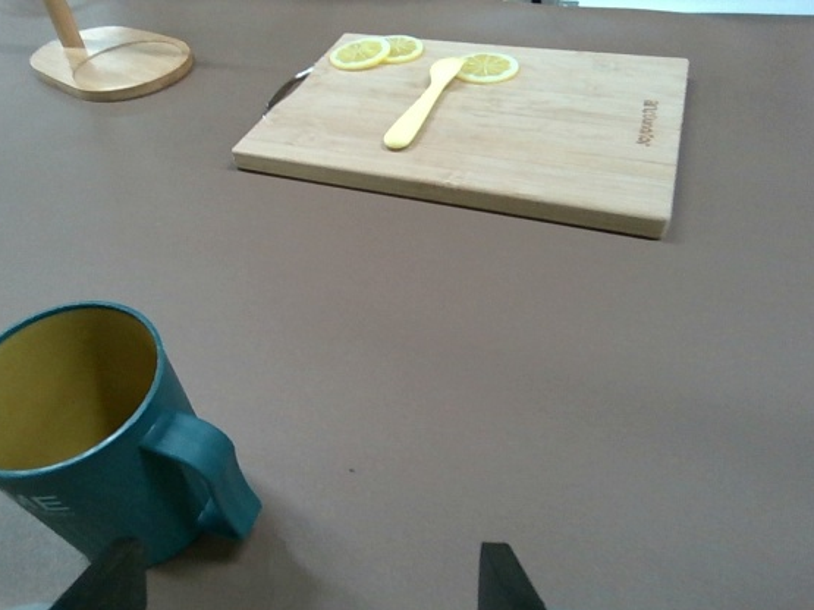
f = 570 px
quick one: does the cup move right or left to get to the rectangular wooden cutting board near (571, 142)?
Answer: right
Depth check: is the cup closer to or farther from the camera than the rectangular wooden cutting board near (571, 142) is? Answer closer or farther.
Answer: closer
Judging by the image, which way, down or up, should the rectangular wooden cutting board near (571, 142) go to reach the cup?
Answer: down
